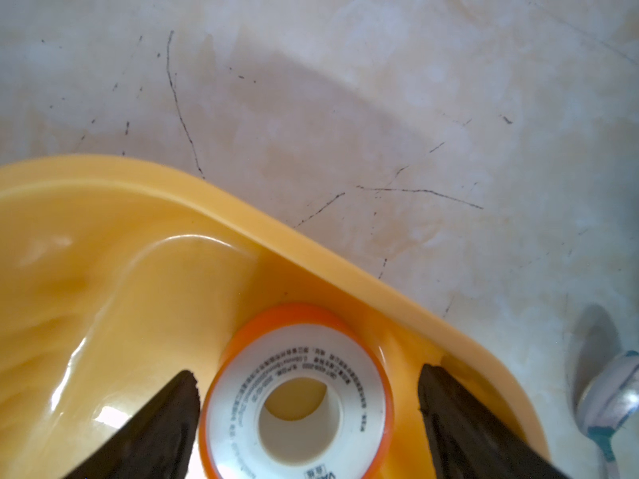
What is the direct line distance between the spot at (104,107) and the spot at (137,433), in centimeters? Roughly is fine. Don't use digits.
twelve centimetres

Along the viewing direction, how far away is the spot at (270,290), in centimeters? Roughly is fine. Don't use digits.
twelve centimetres

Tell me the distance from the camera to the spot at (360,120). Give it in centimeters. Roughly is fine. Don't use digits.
thirteen centimetres

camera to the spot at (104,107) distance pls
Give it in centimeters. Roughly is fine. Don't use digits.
eleven centimetres

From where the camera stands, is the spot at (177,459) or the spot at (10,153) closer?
the spot at (177,459)

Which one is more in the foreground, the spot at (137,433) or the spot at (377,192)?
the spot at (137,433)

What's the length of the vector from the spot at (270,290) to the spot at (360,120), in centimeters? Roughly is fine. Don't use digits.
nine centimetres

